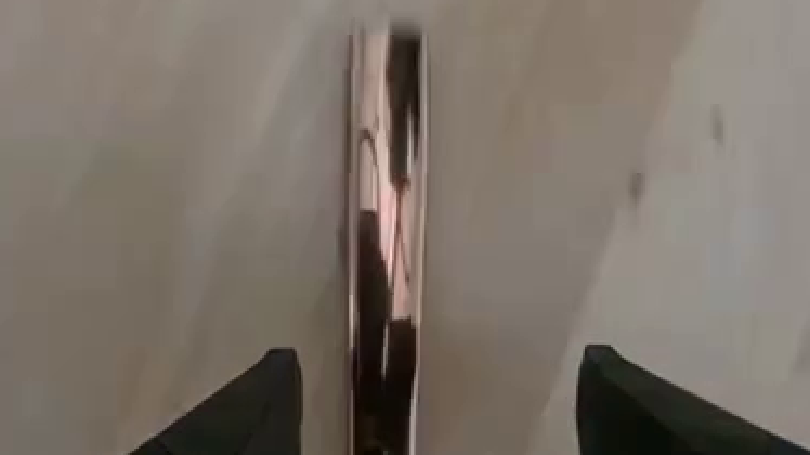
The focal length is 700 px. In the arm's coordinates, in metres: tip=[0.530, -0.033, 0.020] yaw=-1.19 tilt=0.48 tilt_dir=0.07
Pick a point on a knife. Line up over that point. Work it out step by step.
Knife: pixel (384, 295)
Where the gripper would land: (404, 366)
Gap right in the image ≈ -0.004 m
Gap up in the image ≈ 0.012 m
Image right, in the arm's axes = (cos(yaw), sin(yaw)) = (cos(-1.19), sin(-1.19)) = (0.372, -0.928)
Image up, in the arm's axes = (-sin(yaw), cos(yaw)) = (0.928, 0.372)
Move = gap right × image right + gap up × image up = -0.004 × (0.372, -0.928) + 0.012 × (0.928, 0.372) = (0.010, 0.008) m
New position = tip + move = (0.530, -0.033) + (0.010, 0.008) = (0.540, -0.025) m
Distance to move = √(0.010² + 0.008²) = 0.013 m
Lined up before the move (within 0.02 m)? 0.013 < 0.02, so yes
